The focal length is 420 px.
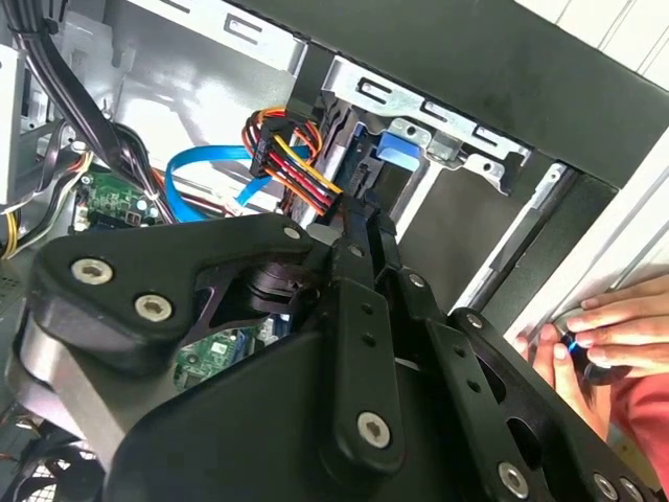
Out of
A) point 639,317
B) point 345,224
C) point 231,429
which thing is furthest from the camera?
point 639,317

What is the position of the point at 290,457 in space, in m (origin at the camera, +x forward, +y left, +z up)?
(0.060, 0.006, -0.030)

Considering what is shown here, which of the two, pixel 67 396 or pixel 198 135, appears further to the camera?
pixel 198 135

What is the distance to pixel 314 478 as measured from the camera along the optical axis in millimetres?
59

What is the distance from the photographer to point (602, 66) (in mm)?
139

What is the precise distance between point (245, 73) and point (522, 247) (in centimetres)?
22.3

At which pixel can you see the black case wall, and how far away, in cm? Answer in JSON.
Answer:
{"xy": [470, 53], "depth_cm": 13.5}

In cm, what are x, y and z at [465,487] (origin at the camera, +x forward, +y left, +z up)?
(6.5, -2.1, -3.8)

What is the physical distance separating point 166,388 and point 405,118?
128 mm

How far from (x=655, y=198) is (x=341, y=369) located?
409mm

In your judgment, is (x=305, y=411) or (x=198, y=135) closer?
(x=305, y=411)

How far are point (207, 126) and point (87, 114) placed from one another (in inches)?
5.17

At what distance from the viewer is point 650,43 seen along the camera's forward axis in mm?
300

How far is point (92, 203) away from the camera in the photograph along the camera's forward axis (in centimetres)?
31.8

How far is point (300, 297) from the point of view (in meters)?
0.11

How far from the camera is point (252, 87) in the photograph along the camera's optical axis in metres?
0.30

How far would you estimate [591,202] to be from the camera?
16.2cm

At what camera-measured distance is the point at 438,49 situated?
0.440 feet
